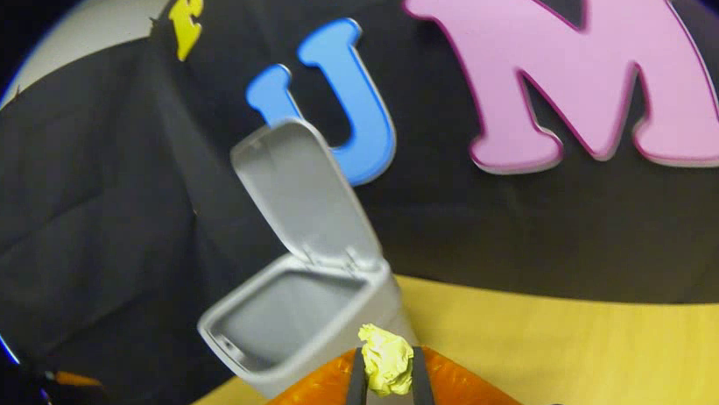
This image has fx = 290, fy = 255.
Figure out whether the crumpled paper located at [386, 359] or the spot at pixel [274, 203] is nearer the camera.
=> The crumpled paper located at [386, 359]
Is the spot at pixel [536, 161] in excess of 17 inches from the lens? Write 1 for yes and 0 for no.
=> 0
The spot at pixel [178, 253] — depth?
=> Approximately 29.5 inches
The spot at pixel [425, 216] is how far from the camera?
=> Approximately 19.2 inches
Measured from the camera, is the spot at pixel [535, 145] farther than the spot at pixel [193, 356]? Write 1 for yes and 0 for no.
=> 0
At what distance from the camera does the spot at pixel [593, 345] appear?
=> Approximately 11.0 inches
